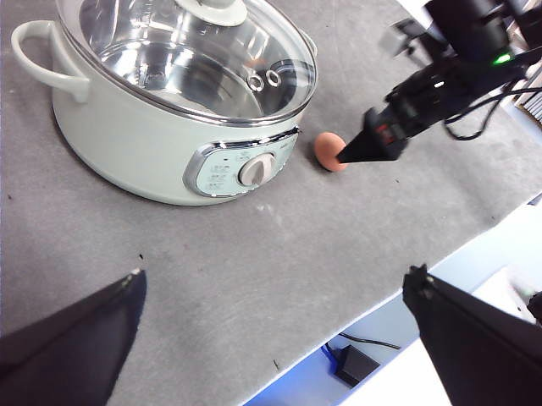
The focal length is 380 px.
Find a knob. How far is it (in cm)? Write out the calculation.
Position in the image: (257, 172)
Edges: (240, 180), (275, 162)
Span in pixels = sqrt((275 - 240)^2 + (180 - 162)^2) = 39 px
True span: about 3.7 cm
Distance = focal length * true span / span in pixels = 380 * 3.7 / 39 = 36.1 cm
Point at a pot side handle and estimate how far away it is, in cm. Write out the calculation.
Position in the image: (76, 84)
Edges: (32, 75), (68, 54)
Span in pixels = sqrt((68 - 32)^2 + (75 - 54)^2) = 42 px
True span: about 3.3 cm
Distance = focal length * true span / span in pixels = 380 * 3.3 / 42 = 29.9 cm
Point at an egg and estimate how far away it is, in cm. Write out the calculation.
Position in the image: (330, 144)
Edges: (329, 132), (332, 171)
Span in pixels = sqrt((332 - 329)^2 + (171 - 132)^2) = 39 px
True span: about 5.4 cm
Distance = focal length * true span / span in pixels = 380 * 5.4 / 39 = 52.6 cm
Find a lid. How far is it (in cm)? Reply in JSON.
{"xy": [153, 52], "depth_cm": 42.1}
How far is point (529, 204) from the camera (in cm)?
72.6
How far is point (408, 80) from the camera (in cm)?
41.5
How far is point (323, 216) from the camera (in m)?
0.48
